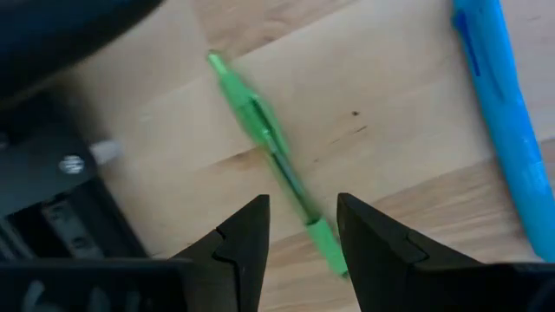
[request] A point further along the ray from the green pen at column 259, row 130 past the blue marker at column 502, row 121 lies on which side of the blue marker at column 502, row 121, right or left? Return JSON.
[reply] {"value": "right"}
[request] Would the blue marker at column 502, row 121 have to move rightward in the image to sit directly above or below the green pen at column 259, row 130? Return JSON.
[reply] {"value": "no"}
